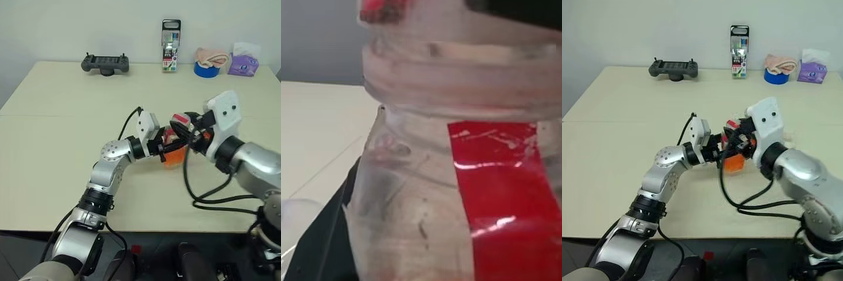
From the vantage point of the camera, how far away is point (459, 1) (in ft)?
0.212

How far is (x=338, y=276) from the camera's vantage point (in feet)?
0.201

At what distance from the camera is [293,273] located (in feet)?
0.211

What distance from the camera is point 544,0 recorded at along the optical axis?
61mm

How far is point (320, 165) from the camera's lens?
1.383 ft

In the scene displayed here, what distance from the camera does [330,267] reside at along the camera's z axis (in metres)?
0.062

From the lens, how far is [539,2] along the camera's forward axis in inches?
2.41
